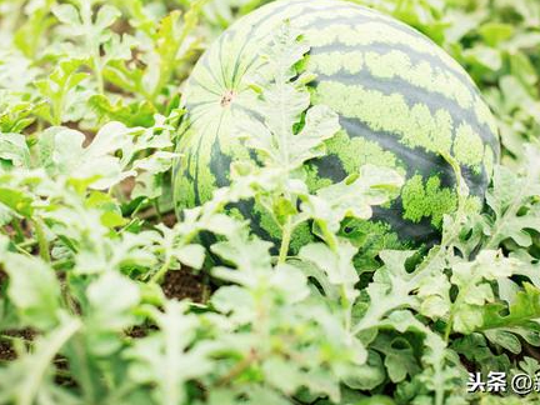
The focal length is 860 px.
What's the distance to the watermelon at <368, 104> from the camera position, in cm? Round it. Tell me briefly. -> The watermelon at <368, 104> sits about 71 cm away.
What's the distance to pixel <68, 148> from the camera position, in cm? Round it. Tell me briefly. -> Pixel <68, 148> sits about 69 cm away.
What's the distance to pixel <209, 168> from the camera position, in cm? Round it. Tell me briefly. -> Pixel <209, 168> sits about 73 cm away.
What's the distance to pixel <380, 220> from the camera position, in cm? Round it. Tell me briefly. -> Pixel <380, 220> sits about 71 cm away.
